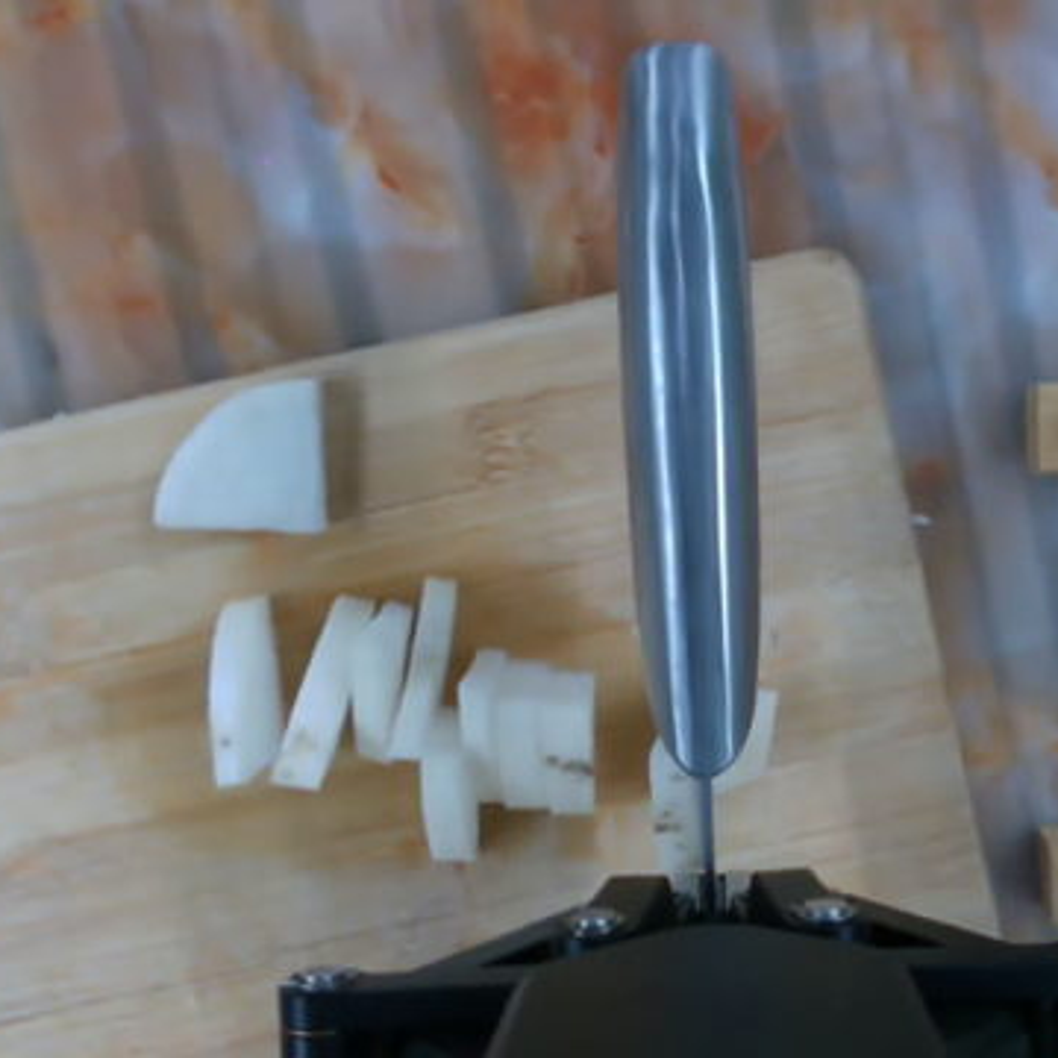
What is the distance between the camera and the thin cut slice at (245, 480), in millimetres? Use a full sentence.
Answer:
Looking through the camera, the thin cut slice at (245, 480) is about 313 millimetres away.
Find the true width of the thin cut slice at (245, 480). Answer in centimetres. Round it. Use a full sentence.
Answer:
From the image, the width of the thin cut slice at (245, 480) is estimated at 3 centimetres.
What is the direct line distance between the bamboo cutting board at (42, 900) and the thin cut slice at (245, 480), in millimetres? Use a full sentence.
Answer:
The Euclidean distance from the bamboo cutting board at (42, 900) to the thin cut slice at (245, 480) measures 119 millimetres.
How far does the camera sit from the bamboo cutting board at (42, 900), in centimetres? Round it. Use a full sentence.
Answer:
The bamboo cutting board at (42, 900) appears at a camera distance of 33 centimetres.
